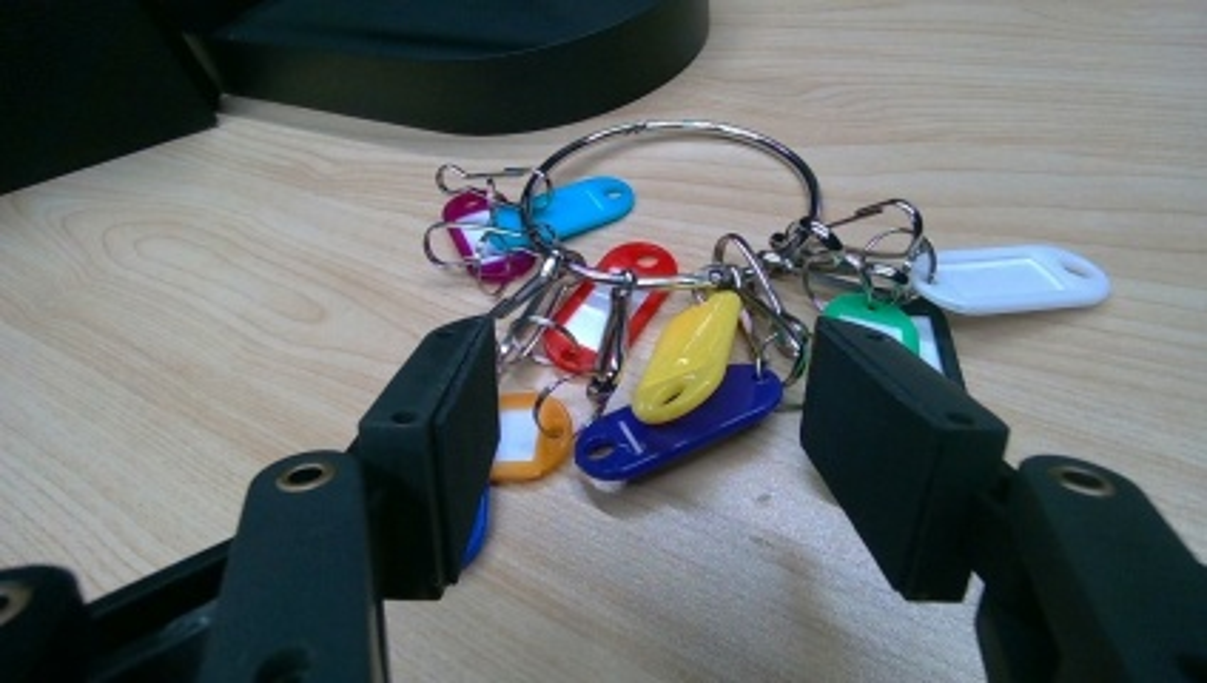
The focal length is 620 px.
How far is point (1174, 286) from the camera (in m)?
0.145
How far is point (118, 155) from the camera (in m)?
0.271
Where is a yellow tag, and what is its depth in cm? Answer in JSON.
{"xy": [693, 348], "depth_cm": 13.4}
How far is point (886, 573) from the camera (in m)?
0.079
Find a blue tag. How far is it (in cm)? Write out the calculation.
Position in the image: (627, 448)
Endpoints: (580, 463), (777, 383)
Size in the image = √((777 - 580)² + (463 - 383)²) = 213 px
Actual size ≈ 4.6 cm
Depth = focal length · actual size / size in the image = 620 · 4.6 / 213 = 13.4 cm
